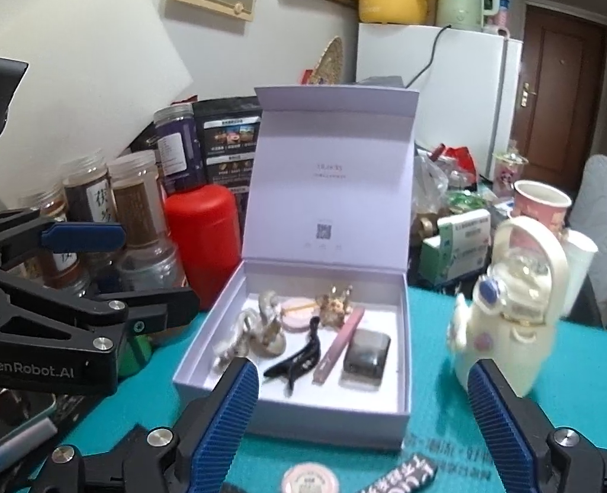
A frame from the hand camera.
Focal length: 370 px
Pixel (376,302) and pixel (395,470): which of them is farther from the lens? Of pixel (376,302) and pixel (395,470), the more remote from the camera is pixel (376,302).
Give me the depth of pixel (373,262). From the viewpoint of this photo, pixel (373,262) is 0.46 m away.
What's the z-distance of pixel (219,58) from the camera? In camera coordinates, pixel (219,58) has a depth of 0.66 m.
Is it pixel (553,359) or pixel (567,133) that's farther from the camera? Of pixel (553,359) and pixel (567,133), the one farther from the camera is pixel (567,133).
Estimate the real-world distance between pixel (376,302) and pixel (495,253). Straight-line distance, pixel (376,302) to pixel (495,253): 0.20 m.
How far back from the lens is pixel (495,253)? Pixel (495,253) has a depth from the camera of 0.31 m.
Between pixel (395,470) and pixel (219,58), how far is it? The vector from pixel (219,58) to pixel (395,470) has a length of 0.74 m.
